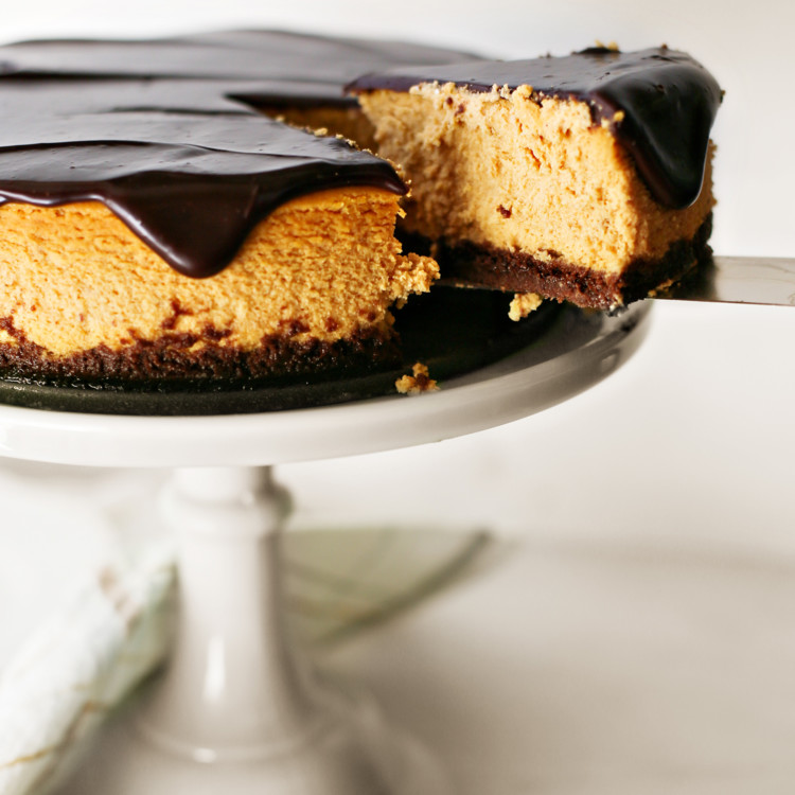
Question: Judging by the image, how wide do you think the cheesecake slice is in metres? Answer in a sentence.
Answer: The width across the cheesecake slice works out to 0.069 m.

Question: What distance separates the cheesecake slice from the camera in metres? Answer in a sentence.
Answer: The distance from the camera to the cheesecake slice is 0.419 m.

